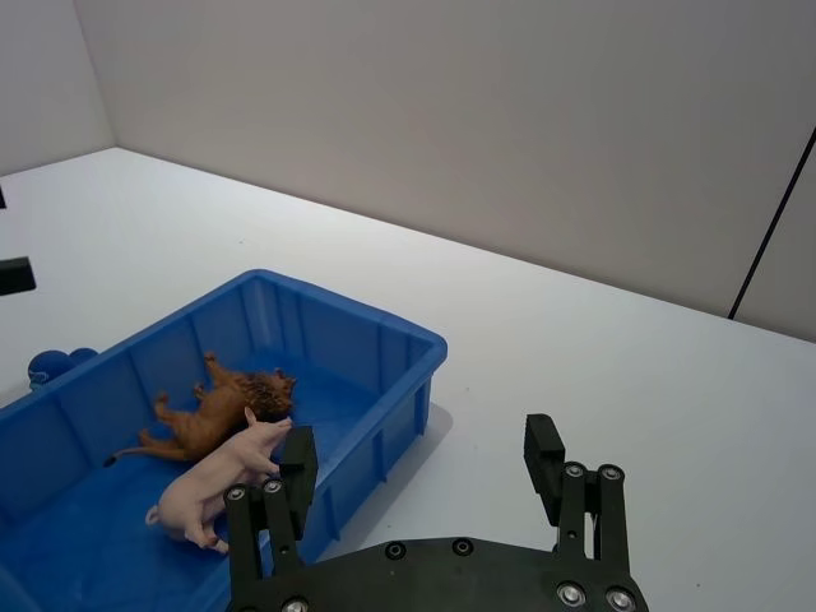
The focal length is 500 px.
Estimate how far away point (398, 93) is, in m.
0.55
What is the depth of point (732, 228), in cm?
43.9
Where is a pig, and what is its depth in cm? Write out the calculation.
Location: (188, 506)
Edges: (182, 539), (258, 421)
Span in the image = sqrt((258 - 182)^2 + (539 - 421)^2) = 140 px
Actual span ≈ 7.9 cm
Depth = focal length * actual span / span in the image = 500 * 7.9 / 140 = 28.2 cm
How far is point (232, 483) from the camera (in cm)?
29.0
